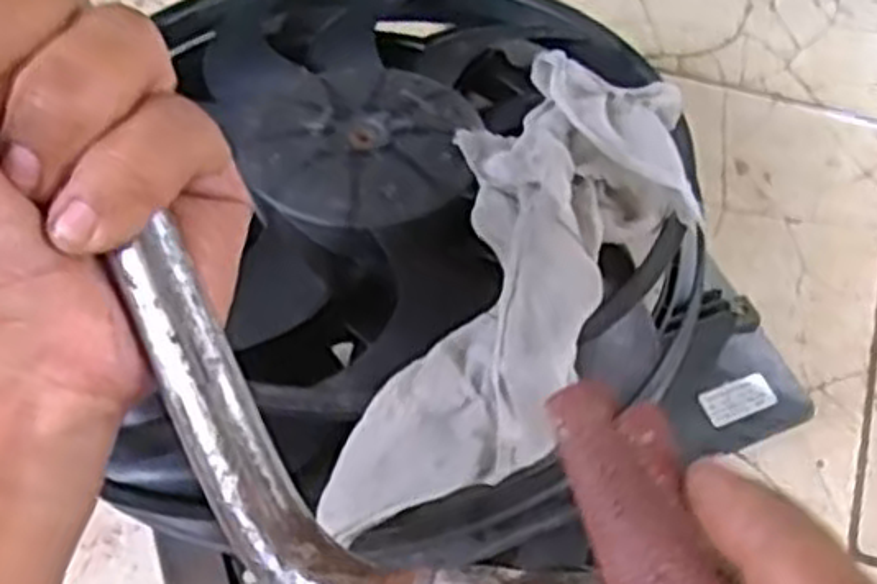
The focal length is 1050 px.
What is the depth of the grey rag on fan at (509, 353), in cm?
55.0
